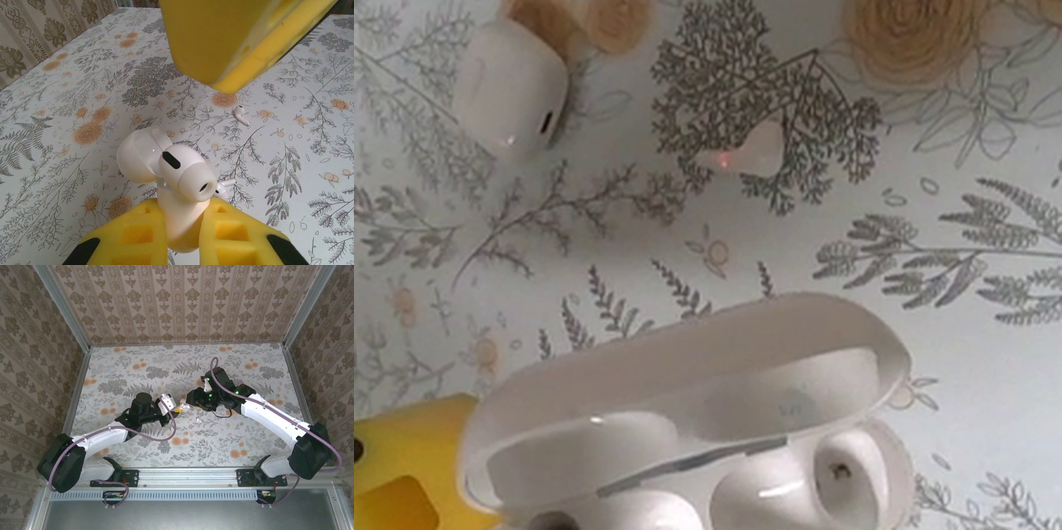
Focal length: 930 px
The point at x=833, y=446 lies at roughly 13.1cm from the camera.
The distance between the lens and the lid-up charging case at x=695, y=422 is 11.7cm.
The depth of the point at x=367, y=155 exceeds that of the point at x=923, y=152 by 15.8cm.
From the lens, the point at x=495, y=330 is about 36.9cm away.
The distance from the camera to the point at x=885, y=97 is 26.4cm.
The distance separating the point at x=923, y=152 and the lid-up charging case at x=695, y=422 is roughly 16.1cm.
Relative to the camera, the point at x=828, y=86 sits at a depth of 27.4cm.
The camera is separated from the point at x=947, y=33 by 25.3cm.
